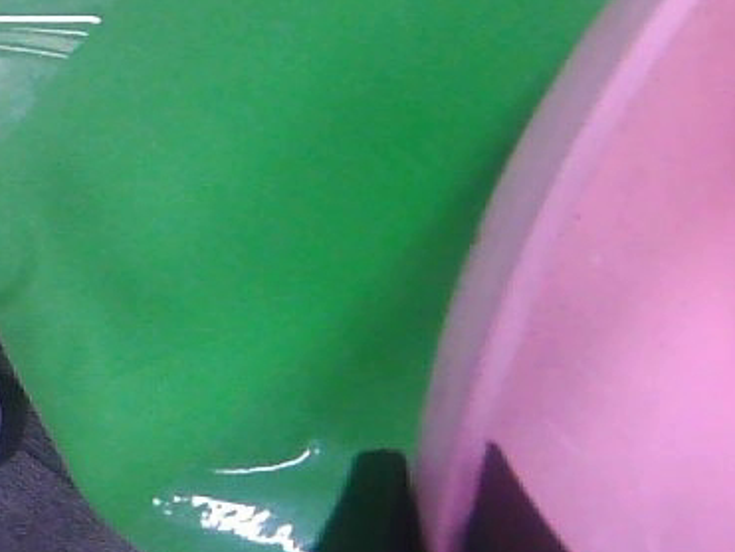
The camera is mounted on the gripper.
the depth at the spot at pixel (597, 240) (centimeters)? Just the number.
11.8

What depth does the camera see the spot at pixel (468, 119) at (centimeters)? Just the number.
23.3

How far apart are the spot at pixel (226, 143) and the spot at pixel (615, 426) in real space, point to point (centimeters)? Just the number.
12.8

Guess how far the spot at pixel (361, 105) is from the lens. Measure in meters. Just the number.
0.229

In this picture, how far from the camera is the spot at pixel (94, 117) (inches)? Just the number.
8.7

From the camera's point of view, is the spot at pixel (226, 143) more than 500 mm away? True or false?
False

